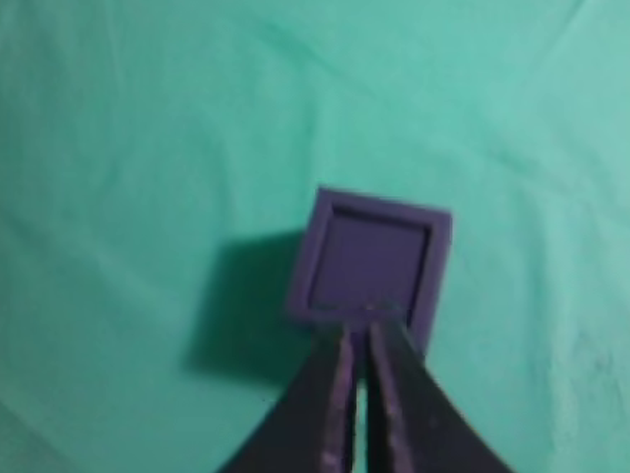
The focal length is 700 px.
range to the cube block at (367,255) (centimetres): 40.5
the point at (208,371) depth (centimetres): 48.3
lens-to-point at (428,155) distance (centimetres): 49.7
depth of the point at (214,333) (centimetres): 48.9
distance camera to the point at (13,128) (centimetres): 56.9
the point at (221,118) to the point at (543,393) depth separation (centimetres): 9.6
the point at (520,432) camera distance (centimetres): 43.8
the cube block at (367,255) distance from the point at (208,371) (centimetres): 14.8
